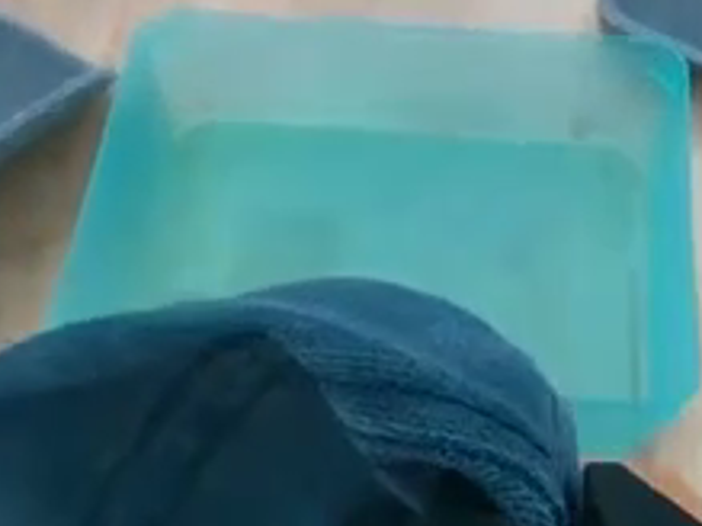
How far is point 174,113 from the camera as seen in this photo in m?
0.528

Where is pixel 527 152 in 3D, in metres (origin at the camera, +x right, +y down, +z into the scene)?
(0.090, -0.055, 0.523)

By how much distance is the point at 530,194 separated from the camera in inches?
20.05

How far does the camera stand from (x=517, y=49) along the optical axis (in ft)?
1.590

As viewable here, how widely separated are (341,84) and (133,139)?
0.347ft

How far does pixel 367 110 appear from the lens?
530 mm

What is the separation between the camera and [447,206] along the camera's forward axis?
1.670ft

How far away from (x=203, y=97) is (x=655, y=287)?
24.0 cm

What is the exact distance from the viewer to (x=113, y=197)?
0.461 metres

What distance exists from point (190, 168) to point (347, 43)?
0.101 metres

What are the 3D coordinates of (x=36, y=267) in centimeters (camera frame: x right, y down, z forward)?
(-14.7, 0.3, 50.3)

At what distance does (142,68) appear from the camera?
0.491 metres

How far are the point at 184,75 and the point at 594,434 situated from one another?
26.2 centimetres

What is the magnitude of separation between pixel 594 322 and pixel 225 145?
205mm

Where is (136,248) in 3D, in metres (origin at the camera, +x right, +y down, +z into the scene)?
(-0.097, -0.006, 0.485)

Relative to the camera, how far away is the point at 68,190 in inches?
20.75

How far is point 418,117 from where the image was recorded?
0.527 metres
